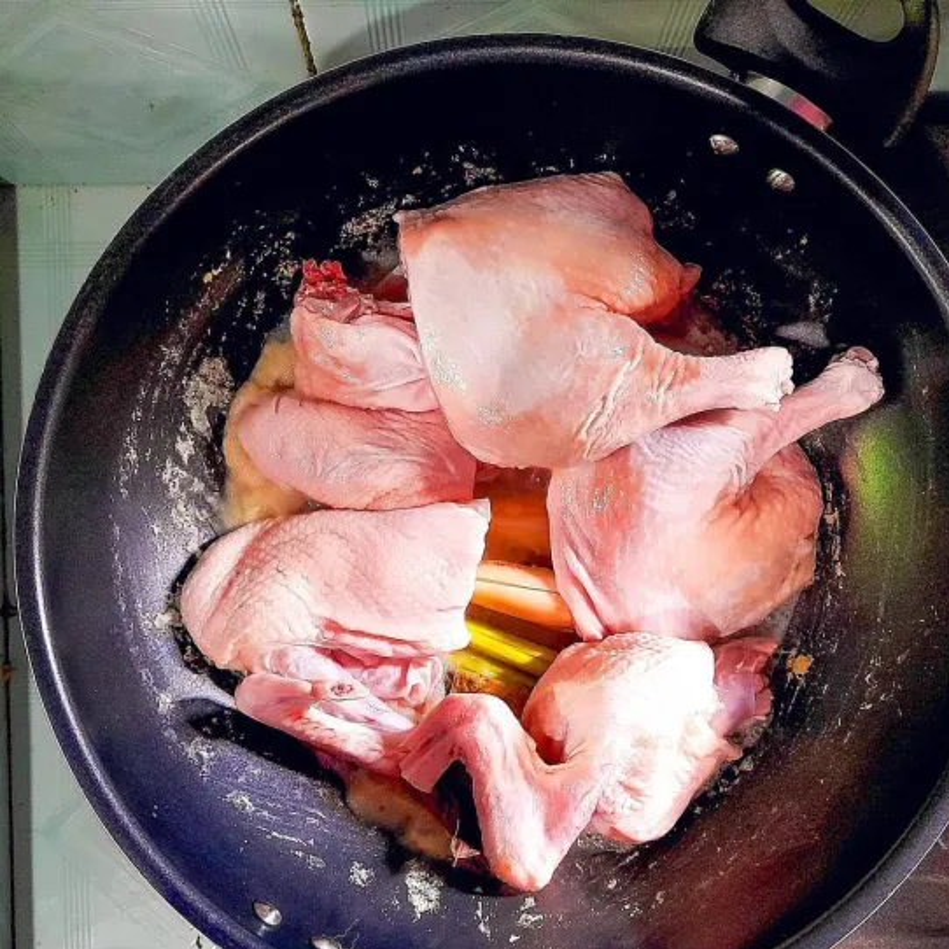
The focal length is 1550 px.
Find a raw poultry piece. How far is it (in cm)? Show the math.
Pixel: (561, 324)
Edges: (396, 219), (774, 405)
Apparent span = √((774 − 396)² + (405 − 219)²) = 421 px
Physical span ≈ 14.0 cm
Distance from the camera = focal length × physical span ÷ apparent span = 1550 × 14.0 ÷ 421 = 51.5 cm
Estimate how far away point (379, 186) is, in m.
0.542
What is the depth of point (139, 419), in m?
0.534
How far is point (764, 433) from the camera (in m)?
0.543
